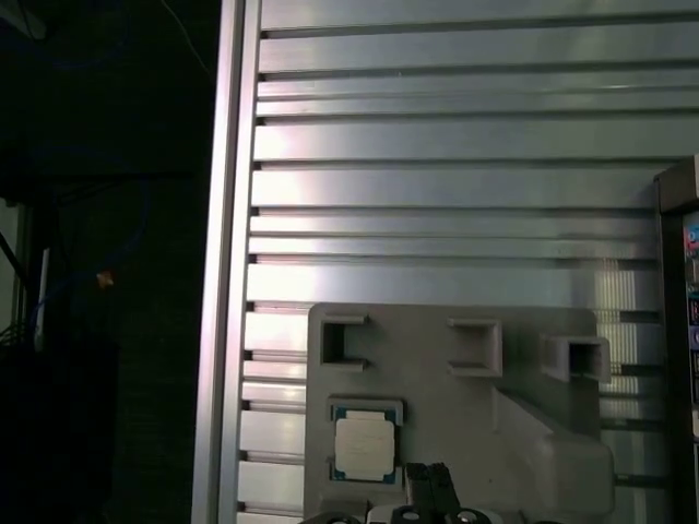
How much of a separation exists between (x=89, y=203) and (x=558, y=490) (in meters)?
1.435

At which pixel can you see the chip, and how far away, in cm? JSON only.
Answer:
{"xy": [363, 448], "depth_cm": 31.4}

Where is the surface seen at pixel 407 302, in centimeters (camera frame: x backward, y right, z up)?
(-34.0, 4.5, -2.8)

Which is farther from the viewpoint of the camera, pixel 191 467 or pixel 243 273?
pixel 191 467

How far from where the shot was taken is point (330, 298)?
1.140 ft

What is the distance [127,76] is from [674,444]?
155.2 cm

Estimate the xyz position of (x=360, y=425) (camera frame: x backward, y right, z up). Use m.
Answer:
(-0.316, 0.008, -0.116)

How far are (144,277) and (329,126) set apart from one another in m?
1.063

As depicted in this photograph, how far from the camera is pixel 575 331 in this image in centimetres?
32.0

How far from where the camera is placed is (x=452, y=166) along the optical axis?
346mm

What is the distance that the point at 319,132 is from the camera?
362 millimetres

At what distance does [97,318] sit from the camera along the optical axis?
1245mm

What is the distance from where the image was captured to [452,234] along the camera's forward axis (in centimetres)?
34.2

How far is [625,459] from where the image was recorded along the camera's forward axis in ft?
1.026

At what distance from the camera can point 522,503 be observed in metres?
0.312

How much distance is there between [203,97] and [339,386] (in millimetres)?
1199

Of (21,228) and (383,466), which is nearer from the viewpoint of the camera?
(383,466)

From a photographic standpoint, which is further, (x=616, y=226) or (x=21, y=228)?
(x=21, y=228)
